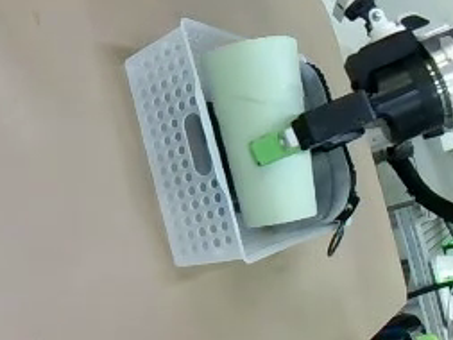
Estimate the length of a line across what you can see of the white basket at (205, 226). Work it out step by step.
True span ≈ 20.8 cm
Edge pixels: (156, 41), (260, 259)
Span in pixels = √((260 − 156)² + (259 − 41)²) = 242 px
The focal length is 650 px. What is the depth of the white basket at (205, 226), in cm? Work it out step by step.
Depth = focal length × true span ÷ span in pixels = 650 × 20.8 ÷ 242 = 55.9 cm
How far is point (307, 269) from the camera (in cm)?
77.9
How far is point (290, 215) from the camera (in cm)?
55.1
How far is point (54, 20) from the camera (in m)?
0.518
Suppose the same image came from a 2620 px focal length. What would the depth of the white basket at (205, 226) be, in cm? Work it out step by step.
Depth = focal length × true span ÷ span in pixels = 2620 × 20.8 ÷ 242 = 225.2 cm
